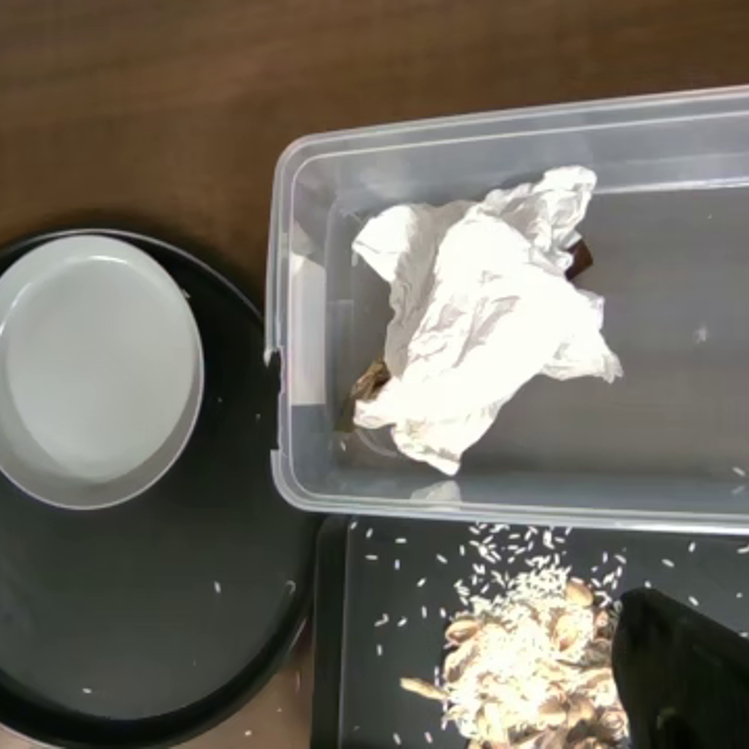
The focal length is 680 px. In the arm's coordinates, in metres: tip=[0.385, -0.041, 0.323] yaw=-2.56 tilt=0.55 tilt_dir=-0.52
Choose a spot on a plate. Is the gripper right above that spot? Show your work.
Plate: at (82, 356)
Where the gripper would land: (430, 462)
Gap right in the picture ≈ -0.244 m
Gap up in the picture ≈ 0.067 m
Picture right, in the arm's axes = (cos(yaw), sin(yaw)) = (cos(-2.56), sin(-2.56)) = (-0.836, -0.549)
Picture up, in the arm's axes = (-sin(yaw), cos(yaw)) = (0.549, -0.836)
Move = gap right · picture right + gap up · picture up = -0.244 · (-0.836, -0.549) + 0.067 · (0.549, -0.836) = (0.241, 0.078) m
Goal = tip + move = (0.385, -0.041) + (0.241, 0.078) = (0.626, 0.037) m
Distance to move = √(0.241² + 0.078²) = 0.253 m
Lined up (within 0.02 m)? 0.253 ≥ 0.02, so no
